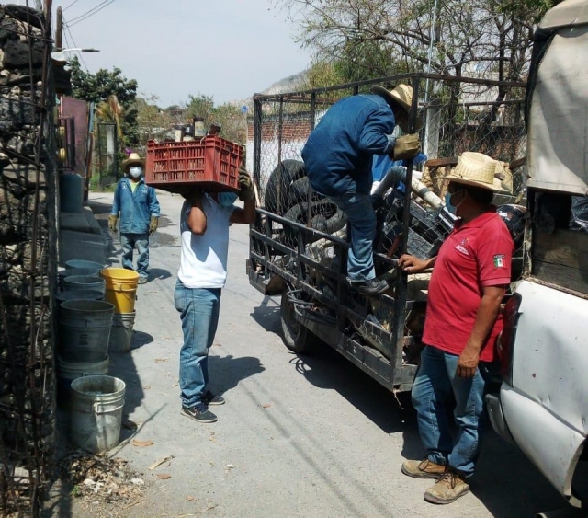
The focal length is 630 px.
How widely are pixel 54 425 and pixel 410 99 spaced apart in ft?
10.3

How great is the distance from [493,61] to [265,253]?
698 centimetres

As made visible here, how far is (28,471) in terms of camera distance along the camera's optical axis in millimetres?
3514

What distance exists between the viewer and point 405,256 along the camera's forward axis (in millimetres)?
4148

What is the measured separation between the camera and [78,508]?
3.57 meters

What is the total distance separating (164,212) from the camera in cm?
1809

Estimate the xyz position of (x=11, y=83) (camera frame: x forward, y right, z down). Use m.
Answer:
(3.46, -1.55, -0.96)

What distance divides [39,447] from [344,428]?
7.27ft

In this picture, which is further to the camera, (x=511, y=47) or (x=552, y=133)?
(x=511, y=47)

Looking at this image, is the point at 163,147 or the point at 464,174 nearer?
the point at 464,174

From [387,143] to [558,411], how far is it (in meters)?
2.08

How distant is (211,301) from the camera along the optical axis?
4.76 meters

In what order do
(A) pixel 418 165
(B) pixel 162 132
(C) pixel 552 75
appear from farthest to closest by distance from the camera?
(B) pixel 162 132 > (A) pixel 418 165 > (C) pixel 552 75

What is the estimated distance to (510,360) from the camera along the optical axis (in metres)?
3.20

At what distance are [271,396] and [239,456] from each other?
3.72ft

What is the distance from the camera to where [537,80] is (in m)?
3.09

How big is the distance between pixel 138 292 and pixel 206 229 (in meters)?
4.48

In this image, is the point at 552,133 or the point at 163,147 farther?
the point at 163,147

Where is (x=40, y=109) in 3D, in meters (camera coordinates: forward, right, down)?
(3.46, -1.38, -0.81)

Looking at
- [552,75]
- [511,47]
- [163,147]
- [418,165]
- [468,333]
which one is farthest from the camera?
[511,47]

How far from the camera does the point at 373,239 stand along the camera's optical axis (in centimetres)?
460

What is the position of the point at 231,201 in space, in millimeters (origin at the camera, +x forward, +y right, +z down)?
(4758, -467, -436)

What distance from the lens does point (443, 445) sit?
397cm
